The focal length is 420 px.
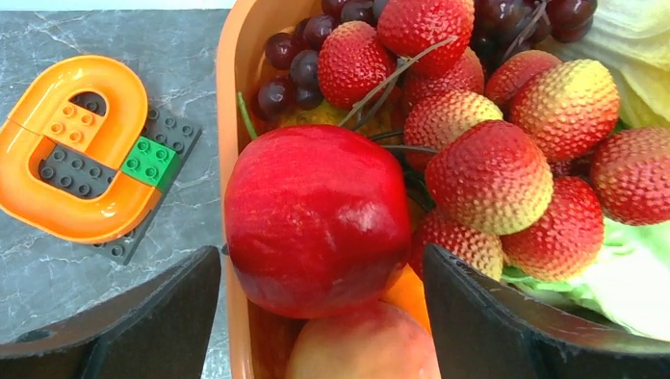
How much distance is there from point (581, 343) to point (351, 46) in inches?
5.89

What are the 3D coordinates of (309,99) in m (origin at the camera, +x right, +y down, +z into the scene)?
(-0.014, -0.048, 0.224)

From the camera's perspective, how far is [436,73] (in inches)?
7.01

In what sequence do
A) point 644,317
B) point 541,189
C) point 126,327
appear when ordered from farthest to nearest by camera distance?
point 644,317, point 541,189, point 126,327

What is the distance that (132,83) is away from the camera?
0.33 m

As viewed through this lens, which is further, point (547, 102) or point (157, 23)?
point (157, 23)

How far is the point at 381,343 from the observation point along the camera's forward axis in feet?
0.53

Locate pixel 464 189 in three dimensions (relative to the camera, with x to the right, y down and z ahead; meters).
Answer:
(0.042, 0.000, 0.135)

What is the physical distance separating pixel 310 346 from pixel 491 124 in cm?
11.2

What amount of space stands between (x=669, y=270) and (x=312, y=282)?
0.18 metres

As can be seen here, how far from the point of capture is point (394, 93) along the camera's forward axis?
0.20m

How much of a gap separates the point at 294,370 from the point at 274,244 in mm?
69

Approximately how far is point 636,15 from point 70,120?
1.215 feet

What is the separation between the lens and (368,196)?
13.7cm

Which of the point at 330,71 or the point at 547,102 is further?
the point at 330,71

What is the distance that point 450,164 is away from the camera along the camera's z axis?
0.454ft

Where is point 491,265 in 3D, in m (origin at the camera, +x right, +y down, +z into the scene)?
(0.058, 0.029, 0.155)

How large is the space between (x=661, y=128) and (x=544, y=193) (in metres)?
0.06

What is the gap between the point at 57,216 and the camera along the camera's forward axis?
303mm

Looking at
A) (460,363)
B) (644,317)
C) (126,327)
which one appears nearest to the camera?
(126,327)

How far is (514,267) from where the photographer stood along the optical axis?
0.18 meters

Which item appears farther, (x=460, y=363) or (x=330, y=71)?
(x=330, y=71)

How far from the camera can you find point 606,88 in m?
0.15
